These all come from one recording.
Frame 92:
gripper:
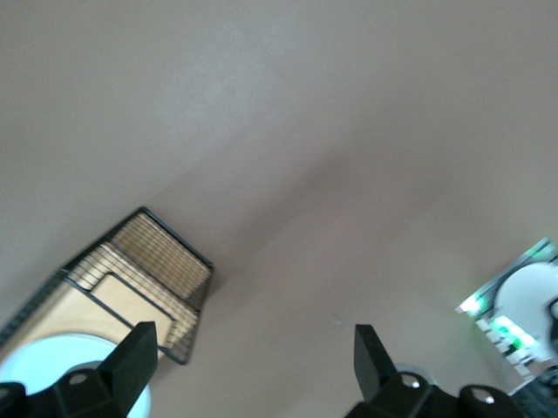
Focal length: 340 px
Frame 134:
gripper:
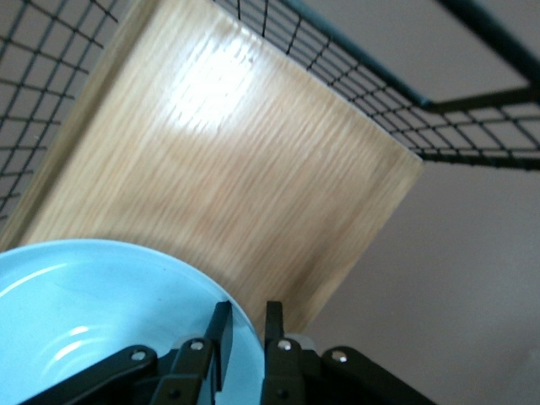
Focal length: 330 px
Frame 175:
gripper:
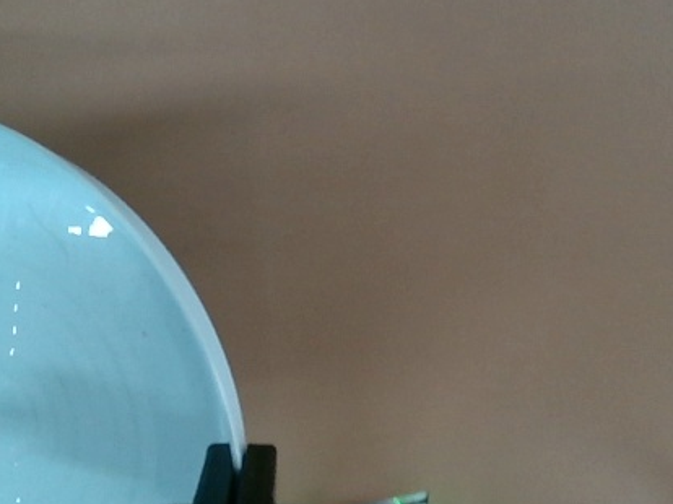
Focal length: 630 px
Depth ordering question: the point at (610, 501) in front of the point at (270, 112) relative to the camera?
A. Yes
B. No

B

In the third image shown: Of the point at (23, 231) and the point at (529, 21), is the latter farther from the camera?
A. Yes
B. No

A

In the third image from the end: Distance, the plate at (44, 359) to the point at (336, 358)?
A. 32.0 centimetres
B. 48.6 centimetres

B

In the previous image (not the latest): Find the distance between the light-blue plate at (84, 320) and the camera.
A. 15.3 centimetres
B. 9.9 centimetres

A

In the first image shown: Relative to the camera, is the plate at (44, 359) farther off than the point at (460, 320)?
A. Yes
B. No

B

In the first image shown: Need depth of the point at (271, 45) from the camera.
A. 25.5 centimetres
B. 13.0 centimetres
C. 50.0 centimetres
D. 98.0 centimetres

C

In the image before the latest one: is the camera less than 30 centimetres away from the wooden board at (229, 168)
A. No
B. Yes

B

